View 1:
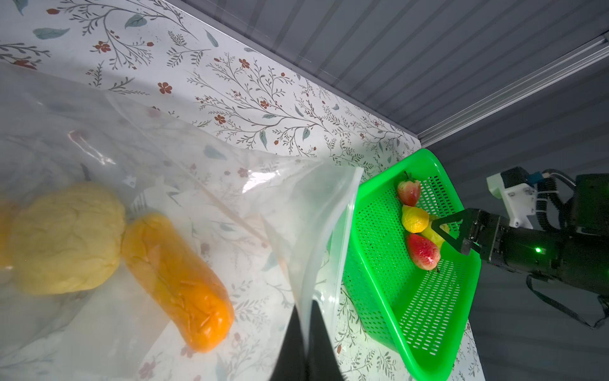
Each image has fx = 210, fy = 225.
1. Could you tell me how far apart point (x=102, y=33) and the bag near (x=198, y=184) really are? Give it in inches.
approximately 8.1 inches
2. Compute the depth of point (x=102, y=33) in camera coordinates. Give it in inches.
approximately 10.2 inches
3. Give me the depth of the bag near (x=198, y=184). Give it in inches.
approximately 10.1 inches
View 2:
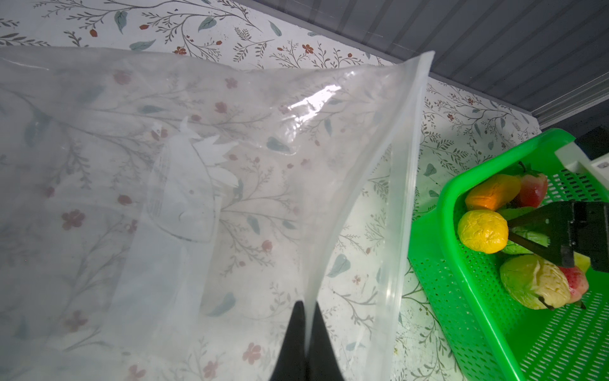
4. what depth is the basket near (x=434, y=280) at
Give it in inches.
approximately 9.7 inches
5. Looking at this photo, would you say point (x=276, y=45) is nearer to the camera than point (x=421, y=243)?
no
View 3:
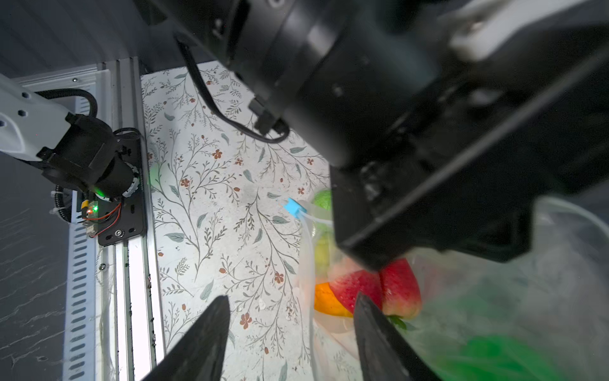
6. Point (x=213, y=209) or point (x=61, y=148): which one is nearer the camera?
point (x=61, y=148)
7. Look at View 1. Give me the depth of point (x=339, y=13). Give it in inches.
approximately 15.5 inches
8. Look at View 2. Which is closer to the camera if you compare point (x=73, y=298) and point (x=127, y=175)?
point (x=73, y=298)
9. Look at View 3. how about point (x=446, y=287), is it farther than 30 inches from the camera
no
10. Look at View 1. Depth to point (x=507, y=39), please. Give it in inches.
approximately 18.0 inches
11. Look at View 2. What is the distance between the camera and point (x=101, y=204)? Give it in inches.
approximately 7.8 inches
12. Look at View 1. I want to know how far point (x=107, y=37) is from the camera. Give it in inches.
approximately 10.2 inches
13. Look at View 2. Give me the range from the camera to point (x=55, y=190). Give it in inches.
approximately 7.5 inches
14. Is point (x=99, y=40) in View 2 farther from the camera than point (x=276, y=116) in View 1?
no
